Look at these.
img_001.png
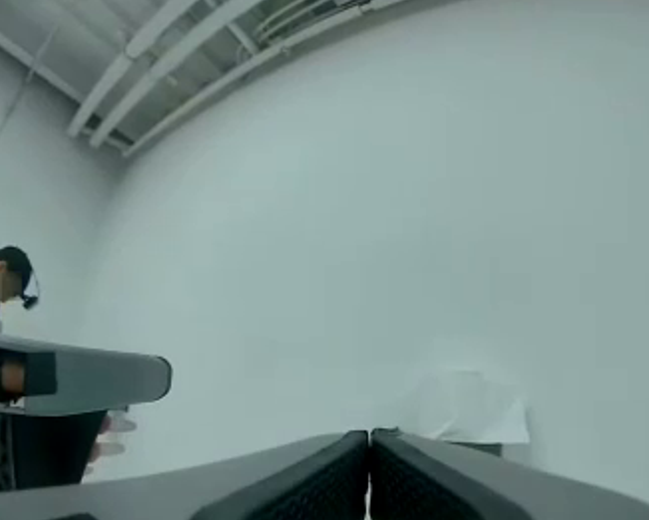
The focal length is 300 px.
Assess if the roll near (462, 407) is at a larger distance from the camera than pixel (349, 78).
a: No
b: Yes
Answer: a
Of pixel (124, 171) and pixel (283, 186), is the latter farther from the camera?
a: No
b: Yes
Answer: a
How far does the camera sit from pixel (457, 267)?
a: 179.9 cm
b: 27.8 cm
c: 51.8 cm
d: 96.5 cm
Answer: c
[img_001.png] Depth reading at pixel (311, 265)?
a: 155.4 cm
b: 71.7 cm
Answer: b
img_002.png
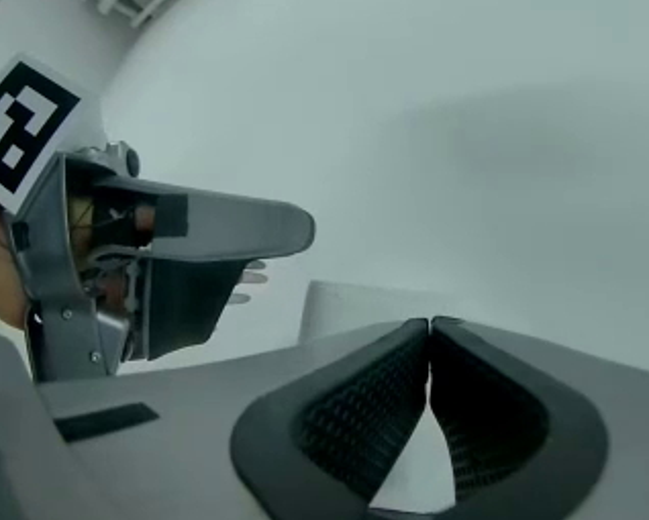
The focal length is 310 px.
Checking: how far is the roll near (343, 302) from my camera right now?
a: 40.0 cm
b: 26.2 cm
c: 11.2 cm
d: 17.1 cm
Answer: b
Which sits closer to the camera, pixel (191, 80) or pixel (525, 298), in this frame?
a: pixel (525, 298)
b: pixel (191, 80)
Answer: a
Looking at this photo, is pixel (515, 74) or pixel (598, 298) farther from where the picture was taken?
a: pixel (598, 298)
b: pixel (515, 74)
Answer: b
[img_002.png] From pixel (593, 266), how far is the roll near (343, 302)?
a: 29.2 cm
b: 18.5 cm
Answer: b
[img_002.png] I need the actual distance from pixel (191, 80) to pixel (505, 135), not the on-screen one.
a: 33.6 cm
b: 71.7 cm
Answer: b
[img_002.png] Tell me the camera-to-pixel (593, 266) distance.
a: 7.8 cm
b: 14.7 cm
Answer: b
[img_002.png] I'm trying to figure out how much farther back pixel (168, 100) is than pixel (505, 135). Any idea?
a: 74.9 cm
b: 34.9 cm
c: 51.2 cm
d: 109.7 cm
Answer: c
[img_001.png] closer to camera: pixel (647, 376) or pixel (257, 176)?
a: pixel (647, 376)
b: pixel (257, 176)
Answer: a
